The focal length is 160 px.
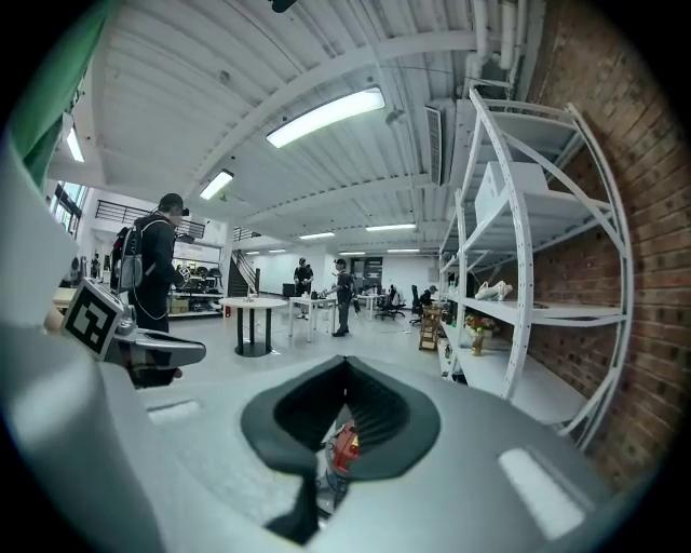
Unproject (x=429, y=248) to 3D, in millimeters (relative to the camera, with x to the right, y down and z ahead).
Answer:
(2591, -866, 4784)

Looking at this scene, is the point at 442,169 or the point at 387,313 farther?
the point at 387,313

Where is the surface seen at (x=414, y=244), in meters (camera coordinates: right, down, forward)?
(2.070, -0.983, 4.776)

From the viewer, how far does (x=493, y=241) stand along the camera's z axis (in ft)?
2.884

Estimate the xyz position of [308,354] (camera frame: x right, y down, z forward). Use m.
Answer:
(-0.590, 1.185, 2.268)

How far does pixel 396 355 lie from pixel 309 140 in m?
3.380

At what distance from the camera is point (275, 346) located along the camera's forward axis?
2.426 m

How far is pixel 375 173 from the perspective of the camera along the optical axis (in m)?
2.408

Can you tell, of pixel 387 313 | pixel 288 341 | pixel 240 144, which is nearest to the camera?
pixel 240 144

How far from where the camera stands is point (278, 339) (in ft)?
8.902

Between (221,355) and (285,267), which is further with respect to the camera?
(285,267)

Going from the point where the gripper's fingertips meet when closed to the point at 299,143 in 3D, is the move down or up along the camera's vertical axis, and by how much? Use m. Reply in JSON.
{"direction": "up", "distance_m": 1.839}

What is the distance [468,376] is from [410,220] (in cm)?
413.3

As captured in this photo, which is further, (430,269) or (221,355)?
(430,269)

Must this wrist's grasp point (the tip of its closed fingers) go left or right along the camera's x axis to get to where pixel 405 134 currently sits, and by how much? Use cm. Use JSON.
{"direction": "right", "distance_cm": 72.1}

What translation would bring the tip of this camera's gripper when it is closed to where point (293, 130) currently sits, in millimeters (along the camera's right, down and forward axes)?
(-512, -1452, 1089)

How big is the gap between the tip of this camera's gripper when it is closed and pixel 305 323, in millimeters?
4284

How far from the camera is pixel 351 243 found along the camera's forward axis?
5.135 meters

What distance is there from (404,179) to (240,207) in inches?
155.29

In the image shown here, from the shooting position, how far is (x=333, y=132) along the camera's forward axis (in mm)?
1611

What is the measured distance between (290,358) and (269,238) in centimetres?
403.1

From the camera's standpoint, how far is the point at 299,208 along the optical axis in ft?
11.104

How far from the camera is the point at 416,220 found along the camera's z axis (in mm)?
3922

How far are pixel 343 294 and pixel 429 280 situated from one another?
3117 millimetres

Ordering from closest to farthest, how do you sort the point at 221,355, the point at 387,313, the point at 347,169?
the point at 221,355, the point at 347,169, the point at 387,313

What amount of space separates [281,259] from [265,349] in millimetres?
3643

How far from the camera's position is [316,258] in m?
4.808
